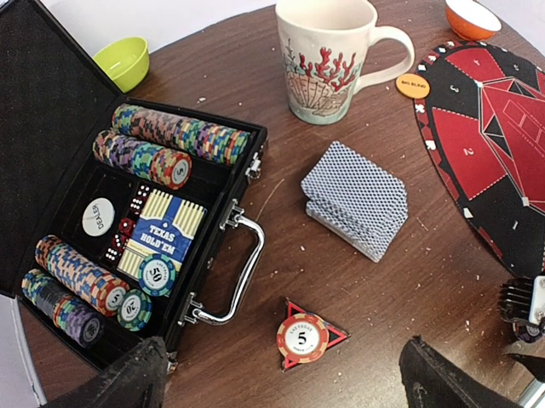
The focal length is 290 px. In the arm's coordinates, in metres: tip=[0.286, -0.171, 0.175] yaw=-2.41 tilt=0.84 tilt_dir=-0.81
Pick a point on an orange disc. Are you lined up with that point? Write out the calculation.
Orange disc: pixel (303, 335)
Spot straight below the gripper: (291, 342)
Gap right in the picture ≈ 0.010 m
Gap up in the picture ≈ 0.006 m
Picture right, in the arm's axes = (cos(yaw), sin(yaw)) = (cos(-2.41), sin(-2.41)) = (-0.744, -0.668)
Picture up, in the arm's axes = (-sin(yaw), cos(yaw)) = (0.668, -0.744)
Move = gap right × picture right + gap up × picture up = 0.010 × (-0.744, -0.668) + 0.006 × (0.668, -0.744) = (-0.003, -0.011) m
Target = tip + move = (0.286, -0.171) + (-0.003, -0.011) = (0.283, -0.182) m
Distance to move = √((-0.003)² + (-0.011)²) = 0.011 m
Lined up (within 0.02 m)? 0.011 < 0.02, so yes
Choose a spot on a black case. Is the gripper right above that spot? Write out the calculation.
Black case: pixel (60, 99)
Spot straight below the gripper: (291, 342)
Gap right in the picture ≈ -0.265 m
Gap up in the picture ≈ 0.233 m
Picture right, in the arm's axes = (cos(yaw), sin(yaw)) = (cos(-2.41), sin(-2.41)) = (-0.744, -0.668)
Picture up, in the arm's axes = (-sin(yaw), cos(yaw)) = (0.668, -0.744)
Move = gap right × picture right + gap up × picture up = -0.265 × (-0.744, -0.668) + 0.233 × (0.668, -0.744) = (0.353, 0.004) m
Target = tip + move = (0.286, -0.171) + (0.353, 0.004) = (0.639, -0.167) m
Distance to move = √(0.353² + 0.004²) = 0.353 m
Lined up (within 0.02 m)? 0.353 ≥ 0.02, so no
